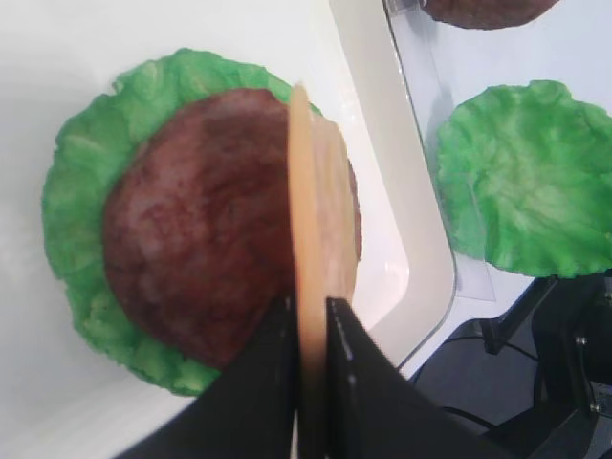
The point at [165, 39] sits 17.8 cm from the camera.
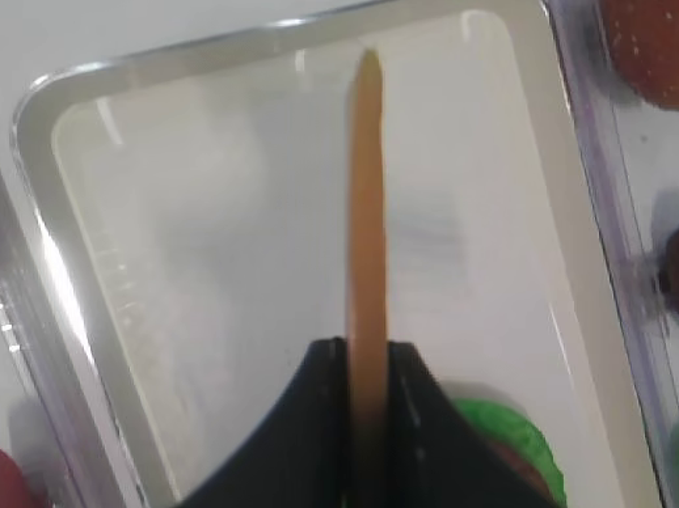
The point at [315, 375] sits 10.2 cm from the camera.
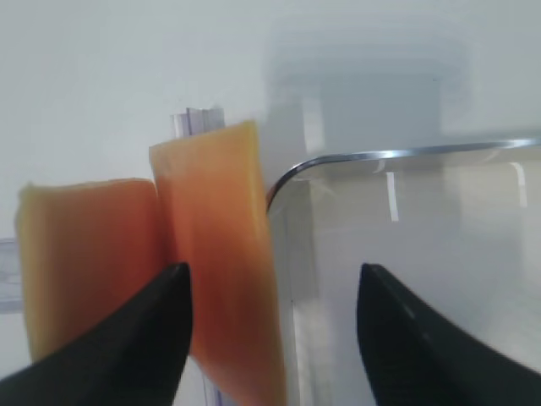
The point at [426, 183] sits 18.5 cm from the camera.
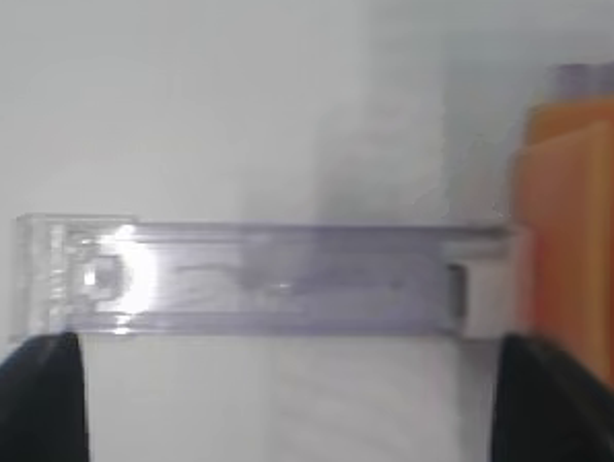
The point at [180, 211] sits 31.8 cm from the camera.
